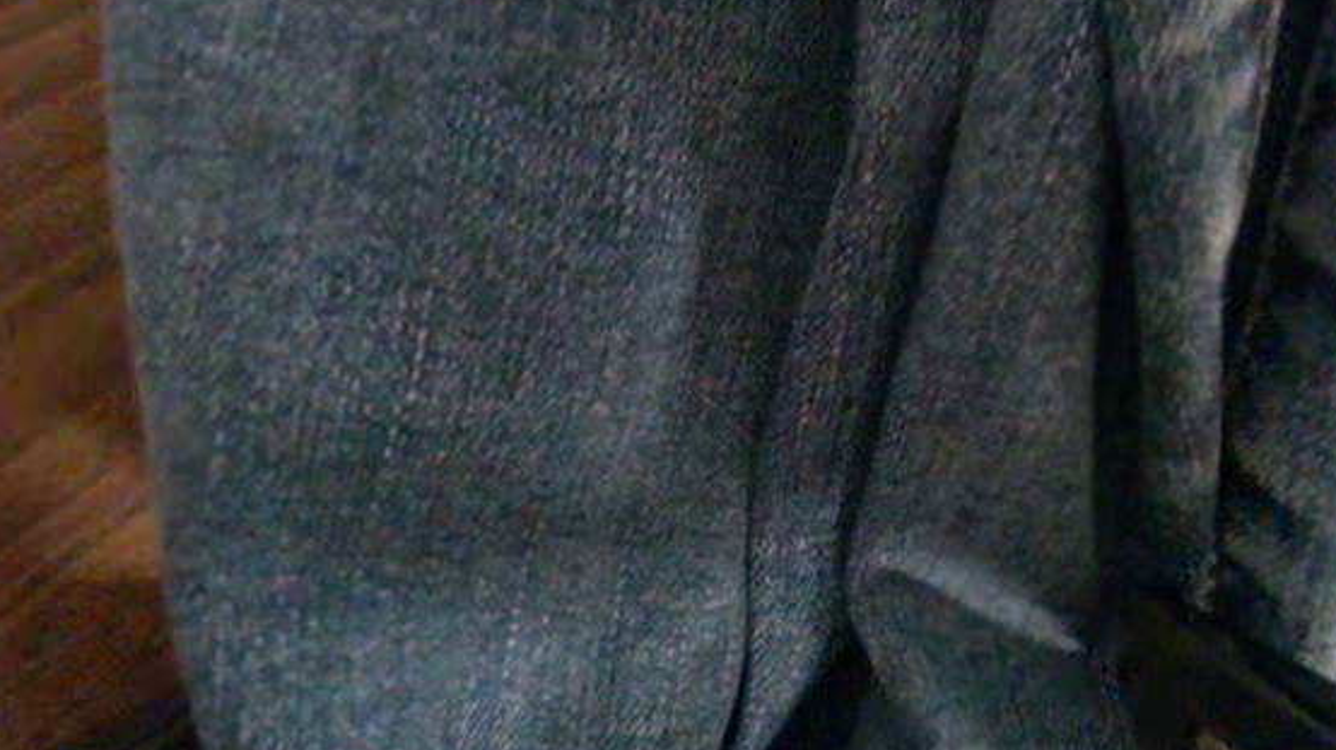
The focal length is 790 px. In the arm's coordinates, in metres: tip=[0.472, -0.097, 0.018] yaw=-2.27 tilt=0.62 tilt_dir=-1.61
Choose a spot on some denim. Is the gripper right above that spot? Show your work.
Denim: at (975, 394)
Spot straight below the gripper: (745, 640)
Offset right in the picture ≈ 0.022 m
Offset up in the picture ≈ 0.031 m
Picture right, in the arm's axes = (cos(yaw), sin(yaw)) = (cos(-2.27), sin(-2.27)) = (-0.644, -0.765)
Picture up, in the arm's axes = (-sin(yaw), cos(yaw)) = (0.765, -0.644)
Move = offset right × picture right + offset up × picture up = 0.022 × (-0.644, -0.765) + 0.031 × (0.765, -0.644) = (0.010, -0.037) m
Goal = tip + move = (0.472, -0.097) + (0.010, -0.037) = (0.482, -0.134) m
Distance to move = √(0.010² + (-0.037)²) = 0.038 m
Lined up (within 0.02 m)? 0.038 ≥ 0.02, so no
